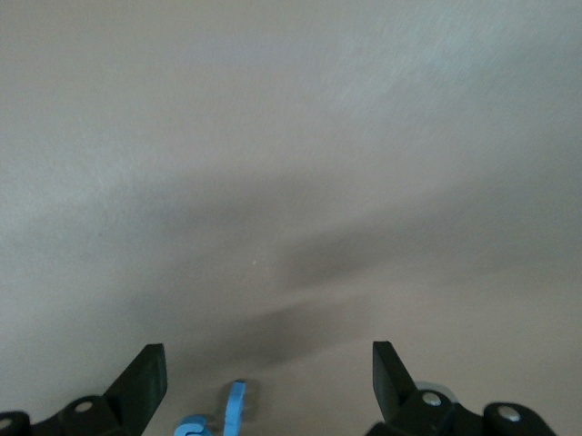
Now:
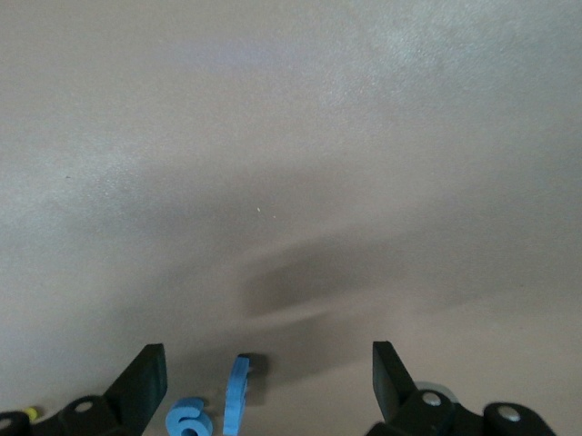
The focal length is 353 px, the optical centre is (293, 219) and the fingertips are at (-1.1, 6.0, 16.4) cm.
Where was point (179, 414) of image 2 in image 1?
[185, 430]
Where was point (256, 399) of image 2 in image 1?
[252, 417]
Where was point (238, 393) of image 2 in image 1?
[235, 413]
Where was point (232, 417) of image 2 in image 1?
[230, 432]
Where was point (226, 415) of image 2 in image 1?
[225, 431]
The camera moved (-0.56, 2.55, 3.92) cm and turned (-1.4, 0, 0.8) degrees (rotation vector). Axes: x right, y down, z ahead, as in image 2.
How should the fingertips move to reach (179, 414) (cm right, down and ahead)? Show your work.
In image 1: (185, 430)
Lens distortion: small
Without the rotation = (185, 430) rotated by (1.4, 0, -0.8) degrees = (189, 420)
Shift in x = 189 - 179 = 10 px
Pixels from centre = 189 - 293 = -104 px
Depth = (focal length * move right - pixels from centre * move ahead) / shift = (353 * (-0.56) - (-104) * 3.92) / 10 = (-197.68 - (-407.68)) / 10 = 210 / 10 = 21.0 cm
Right of the camera: about -6.8 cm
Down from the camera: about 11.8 cm
From the fingertips = (right, down, depth) - fingertips = (-6.8, 11.8, 21.0) - (-1.1, 6.0, 16.4) = (-5.7, 5.8, 4.6) cm
If I closed now, would that point be between the fingertips? no
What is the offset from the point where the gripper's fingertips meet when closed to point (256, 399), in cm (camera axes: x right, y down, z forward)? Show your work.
In image 1: (252, 417)
Lens distortion: small
Without the rotation = (252, 417) rotated by (1.4, 0, -0.8) degrees = (255, 406)
Shift in y = 406 - 399 = 7 px, too small to triangulate
Estimated depth: about 21.0 cm
Right of the camera = (x - centre x) * depth / focal length = (256 - 293) * 21.0 / 353 = -2.2 cm
Down from the camera = (y - centre y) * depth / focal length = (399 - 219) * 21.0 / 353 = 10.7 cm
From the fingertips = (right, down, depth) - fingertips = (-2.2, 10.7, 21.0) - (-1.1, 6.0, 16.4) = (-1.1, 4.7, 4.6) cm
If I closed now, would that point be between the fingertips? no
